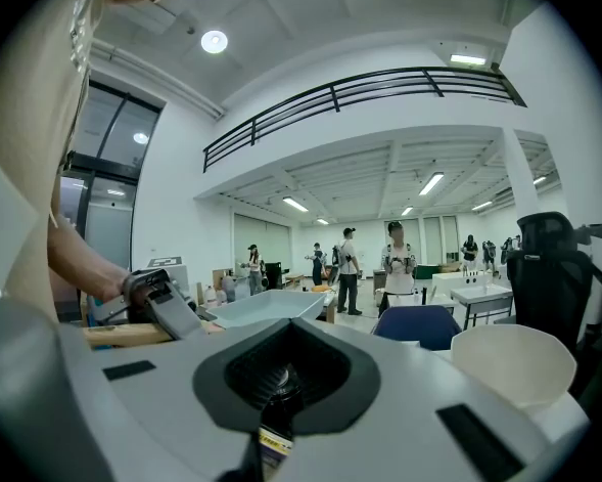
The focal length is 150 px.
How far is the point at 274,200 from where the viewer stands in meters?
4.028

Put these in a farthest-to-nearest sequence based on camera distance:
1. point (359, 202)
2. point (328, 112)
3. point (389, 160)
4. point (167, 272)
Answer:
point (359, 202), point (389, 160), point (328, 112), point (167, 272)

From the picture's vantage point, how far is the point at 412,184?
3.316 metres

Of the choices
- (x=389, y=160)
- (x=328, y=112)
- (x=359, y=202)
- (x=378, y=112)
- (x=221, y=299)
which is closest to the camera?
(x=378, y=112)

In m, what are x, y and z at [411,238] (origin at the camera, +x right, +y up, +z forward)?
(4.161, 0.089, 5.206)

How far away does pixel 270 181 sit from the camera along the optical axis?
3230mm

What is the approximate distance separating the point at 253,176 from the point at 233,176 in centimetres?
35.4

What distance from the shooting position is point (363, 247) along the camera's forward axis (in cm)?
567.8

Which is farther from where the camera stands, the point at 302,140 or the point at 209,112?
the point at 209,112

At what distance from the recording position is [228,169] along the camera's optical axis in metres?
2.482

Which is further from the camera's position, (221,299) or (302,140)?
(221,299)

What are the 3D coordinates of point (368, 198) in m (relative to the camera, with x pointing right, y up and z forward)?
(2.024, 1.284, 4.390)

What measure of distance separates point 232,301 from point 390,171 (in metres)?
4.227

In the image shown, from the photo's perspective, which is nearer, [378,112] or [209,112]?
[378,112]

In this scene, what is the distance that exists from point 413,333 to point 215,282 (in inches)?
149.79

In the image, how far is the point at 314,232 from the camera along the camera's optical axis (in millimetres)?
5902

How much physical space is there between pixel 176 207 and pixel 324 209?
13.677 ft

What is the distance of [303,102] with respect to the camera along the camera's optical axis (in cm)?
207.4

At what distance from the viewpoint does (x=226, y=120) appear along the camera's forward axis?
312.7cm

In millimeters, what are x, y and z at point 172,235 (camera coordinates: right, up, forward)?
(-2532, 111, 2490)

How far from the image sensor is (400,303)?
1386 millimetres

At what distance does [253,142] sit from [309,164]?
42.48 inches

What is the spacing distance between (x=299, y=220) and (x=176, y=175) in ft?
14.956
